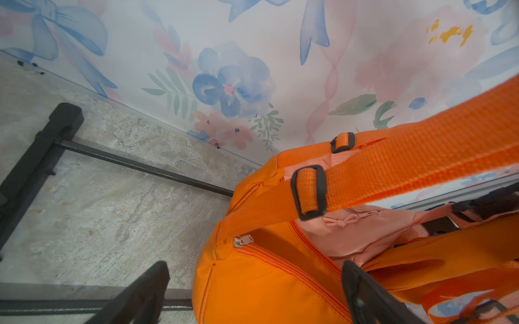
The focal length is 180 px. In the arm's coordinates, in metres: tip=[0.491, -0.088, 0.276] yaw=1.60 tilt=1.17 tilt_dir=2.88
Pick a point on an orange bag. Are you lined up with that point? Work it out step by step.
Orange bag: at (271, 279)
Where the gripper would land if lowered straight down: (159, 290)
Gap right in the picture: about 0.091 m
Gap up in the picture: about 0.006 m
Picture right, in the arm's axes = (cos(yaw), sin(yaw)) = (cos(1.60), sin(1.60)) = (-0.029, 1.000)
Picture up, in the arm's axes = (-sin(yaw), cos(yaw)) = (-1.000, -0.029)
Move = gap right * picture right + gap up * picture up = 0.091 * (-0.029, 1.000) + 0.006 * (-1.000, -0.029) = (-0.009, 0.091) m
New position = tip + move = (0.491, -0.088) + (-0.009, 0.091) = (0.482, 0.003) m
Distance to move = sqrt((-0.009)^2 + 0.091^2) = 0.091 m
Lined up (within 0.02 m)? 0.091 >= 0.02, so no
